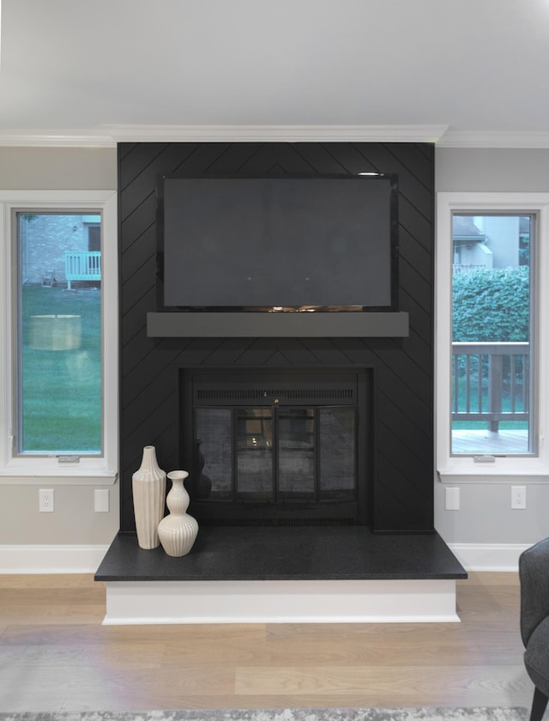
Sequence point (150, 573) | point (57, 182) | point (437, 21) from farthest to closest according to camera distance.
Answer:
1. point (57, 182)
2. point (150, 573)
3. point (437, 21)

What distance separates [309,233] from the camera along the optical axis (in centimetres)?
328

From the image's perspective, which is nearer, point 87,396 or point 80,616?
point 80,616

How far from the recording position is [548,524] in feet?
11.6

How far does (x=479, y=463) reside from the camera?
3584 mm

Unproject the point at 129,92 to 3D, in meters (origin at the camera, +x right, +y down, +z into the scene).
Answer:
(-0.63, -1.18, 2.72)

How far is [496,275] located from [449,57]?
1536 mm

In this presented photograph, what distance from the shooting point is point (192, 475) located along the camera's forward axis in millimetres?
3471

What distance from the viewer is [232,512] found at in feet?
11.5

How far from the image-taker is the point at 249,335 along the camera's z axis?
323 cm

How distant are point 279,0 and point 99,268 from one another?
2029 mm

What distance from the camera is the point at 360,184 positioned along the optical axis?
3277 mm

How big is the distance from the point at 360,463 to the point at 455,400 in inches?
26.7

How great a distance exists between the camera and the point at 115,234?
3.45 metres

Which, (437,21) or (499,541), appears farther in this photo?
(499,541)

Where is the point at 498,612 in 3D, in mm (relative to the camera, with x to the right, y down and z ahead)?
(1090, 1223, 3018)

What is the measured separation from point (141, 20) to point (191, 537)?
2.25m

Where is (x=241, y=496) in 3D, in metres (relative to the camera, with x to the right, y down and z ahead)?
(-0.19, 0.77, 3.51)

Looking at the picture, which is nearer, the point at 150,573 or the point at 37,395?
the point at 150,573

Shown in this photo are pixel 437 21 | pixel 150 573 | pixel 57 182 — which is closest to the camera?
pixel 437 21

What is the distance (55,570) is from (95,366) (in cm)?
117

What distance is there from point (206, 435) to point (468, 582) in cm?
164

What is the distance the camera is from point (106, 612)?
2975 millimetres
